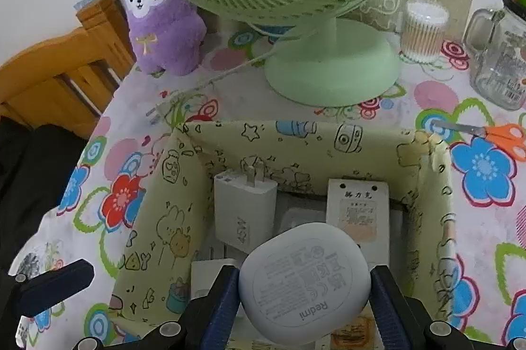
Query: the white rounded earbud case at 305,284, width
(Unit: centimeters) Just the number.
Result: 5.1
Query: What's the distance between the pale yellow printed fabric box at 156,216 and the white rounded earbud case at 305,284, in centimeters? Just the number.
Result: 13.1
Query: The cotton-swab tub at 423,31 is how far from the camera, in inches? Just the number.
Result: 11.7
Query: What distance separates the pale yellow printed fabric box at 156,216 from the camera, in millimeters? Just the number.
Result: 183
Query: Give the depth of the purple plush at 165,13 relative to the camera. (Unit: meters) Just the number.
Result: 0.298
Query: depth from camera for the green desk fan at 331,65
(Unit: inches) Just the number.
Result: 12.6
